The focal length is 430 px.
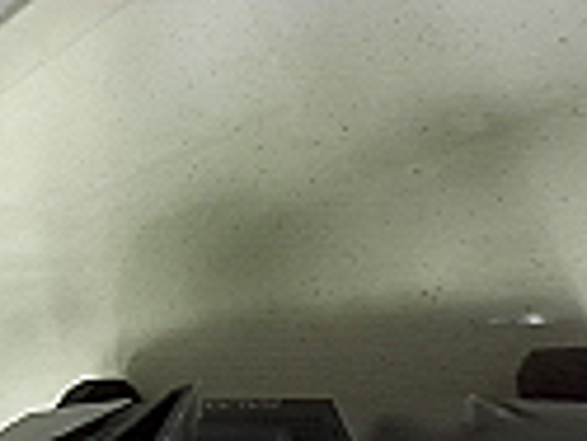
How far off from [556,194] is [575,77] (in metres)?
0.121

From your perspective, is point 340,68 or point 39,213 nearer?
point 340,68

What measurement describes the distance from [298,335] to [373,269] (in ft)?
0.434

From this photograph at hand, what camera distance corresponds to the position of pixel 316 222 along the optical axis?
21.80 inches

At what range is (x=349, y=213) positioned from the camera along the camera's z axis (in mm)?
537

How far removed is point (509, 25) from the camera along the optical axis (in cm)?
47.5

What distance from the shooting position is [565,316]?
43.6 cm

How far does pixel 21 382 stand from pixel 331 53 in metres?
0.817

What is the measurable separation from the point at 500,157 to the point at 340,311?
25.3 centimetres

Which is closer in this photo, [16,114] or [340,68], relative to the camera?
[340,68]

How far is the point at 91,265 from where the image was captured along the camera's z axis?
72.5cm

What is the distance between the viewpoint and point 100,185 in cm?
72.5

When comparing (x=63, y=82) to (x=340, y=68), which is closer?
(x=340, y=68)

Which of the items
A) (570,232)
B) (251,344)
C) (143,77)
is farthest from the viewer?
(143,77)

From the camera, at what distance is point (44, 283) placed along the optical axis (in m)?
0.776

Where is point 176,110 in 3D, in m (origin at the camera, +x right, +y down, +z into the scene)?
(-0.185, -0.175, 0.663)

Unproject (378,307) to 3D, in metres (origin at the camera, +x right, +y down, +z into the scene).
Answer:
(0.100, 0.104, 0.515)

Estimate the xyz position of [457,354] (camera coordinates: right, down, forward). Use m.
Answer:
(0.179, 0.147, 0.475)

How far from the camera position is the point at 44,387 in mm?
764

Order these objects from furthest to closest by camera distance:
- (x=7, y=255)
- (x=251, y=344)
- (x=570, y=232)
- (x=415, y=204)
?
(x=7, y=255)
(x=251, y=344)
(x=415, y=204)
(x=570, y=232)

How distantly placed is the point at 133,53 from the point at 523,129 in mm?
597

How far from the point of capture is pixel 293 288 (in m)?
0.562

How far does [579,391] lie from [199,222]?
48.2cm
